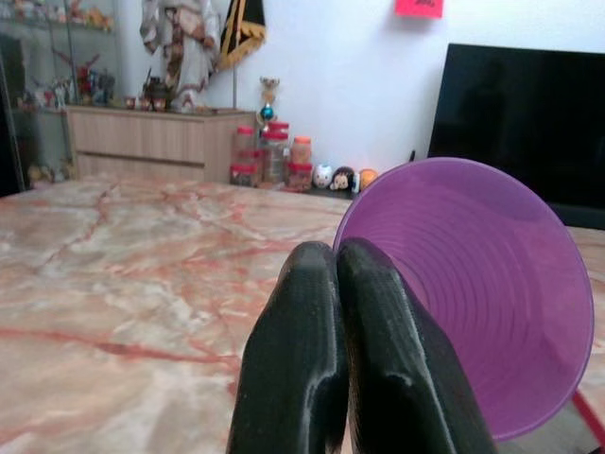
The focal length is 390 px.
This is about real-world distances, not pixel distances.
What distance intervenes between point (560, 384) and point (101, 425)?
33.4 cm

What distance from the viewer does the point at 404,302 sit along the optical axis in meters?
0.07

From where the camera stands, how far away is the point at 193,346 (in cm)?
40.8

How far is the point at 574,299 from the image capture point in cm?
10.9

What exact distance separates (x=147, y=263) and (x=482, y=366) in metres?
0.55

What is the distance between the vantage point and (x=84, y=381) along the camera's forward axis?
13.79 inches

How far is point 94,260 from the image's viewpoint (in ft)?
1.92

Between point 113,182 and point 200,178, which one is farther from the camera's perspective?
point 200,178

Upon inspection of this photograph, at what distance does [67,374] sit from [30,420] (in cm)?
5.3

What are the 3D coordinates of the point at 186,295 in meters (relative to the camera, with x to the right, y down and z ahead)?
(-0.156, 0.092, 0.505)

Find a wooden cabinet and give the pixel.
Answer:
[152, 142]

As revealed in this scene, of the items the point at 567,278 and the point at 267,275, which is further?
the point at 267,275

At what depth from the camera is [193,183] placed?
1.09 metres

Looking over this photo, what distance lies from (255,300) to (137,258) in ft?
0.73

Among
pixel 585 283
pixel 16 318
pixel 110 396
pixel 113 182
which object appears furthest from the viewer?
pixel 113 182

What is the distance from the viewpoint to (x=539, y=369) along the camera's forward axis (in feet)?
0.36

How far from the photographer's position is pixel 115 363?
0.38m

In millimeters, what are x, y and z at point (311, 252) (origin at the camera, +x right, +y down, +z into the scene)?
(2, 6, 86)
